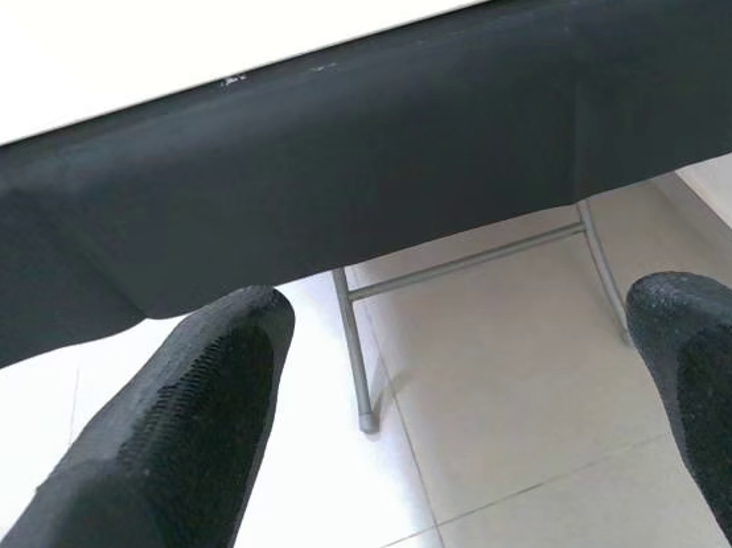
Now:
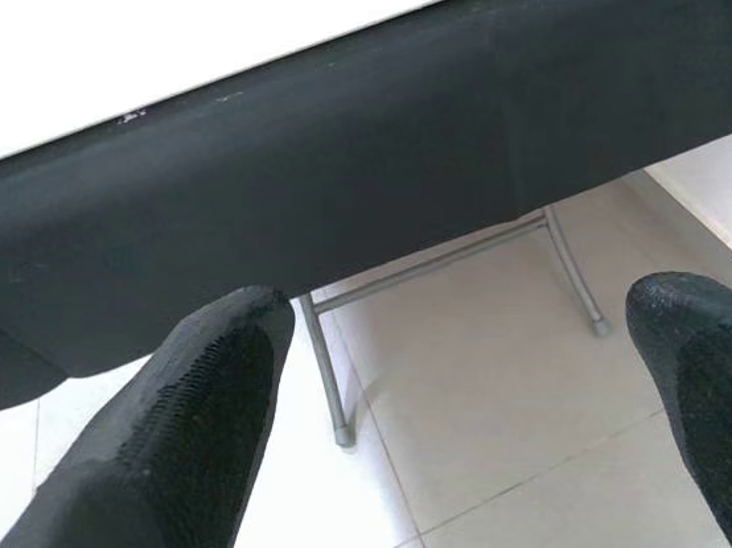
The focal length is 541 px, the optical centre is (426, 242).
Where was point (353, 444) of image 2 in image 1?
[376, 431]
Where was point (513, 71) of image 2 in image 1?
[587, 61]
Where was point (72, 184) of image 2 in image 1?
[168, 138]
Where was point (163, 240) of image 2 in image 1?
[241, 200]
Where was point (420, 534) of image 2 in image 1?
[437, 524]
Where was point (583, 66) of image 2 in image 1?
[655, 61]
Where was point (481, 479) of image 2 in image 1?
[502, 477]
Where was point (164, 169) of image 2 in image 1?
[253, 131]
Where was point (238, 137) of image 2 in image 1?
[324, 105]
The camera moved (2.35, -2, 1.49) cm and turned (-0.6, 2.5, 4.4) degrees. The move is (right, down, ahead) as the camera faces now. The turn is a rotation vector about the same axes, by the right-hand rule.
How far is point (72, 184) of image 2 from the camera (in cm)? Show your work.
Same point in image 1: (168, 138)
Lens distortion: small
Corrected for the turn = (168, 138) rotated by (0.6, -2.5, -4.4) degrees = (130, 151)
Parallax in x = 130 - 72 = 58 px
Pixels from centre = 130 - 426 = -296 px
Depth = (focal length * move right - pixels from centre * move ahead) / parallax = (541 * 2.35 - (-296) * 1.49) / 58 = (1271.35 - (-441.04)) / 58 = 1712.39 / 58 = 29.5 cm
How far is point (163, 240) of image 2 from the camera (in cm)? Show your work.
Same point in image 1: (241, 200)
Lens distortion: small
Corrected for the turn = (241, 200) rotated by (0.6, -2.5, -4.4) degrees = (211, 209)
Parallax in x = 211 - 163 = 48 px
Pixels from centre = 211 - 426 = -215 px
Depth = (focal length * move right - pixels from centre * move ahead) / parallax = (541 * 2.35 - (-215) * 1.49) / 48 = (1271.35 - (-320.35)) / 48 = 1591.7 / 48 = 33.2 cm
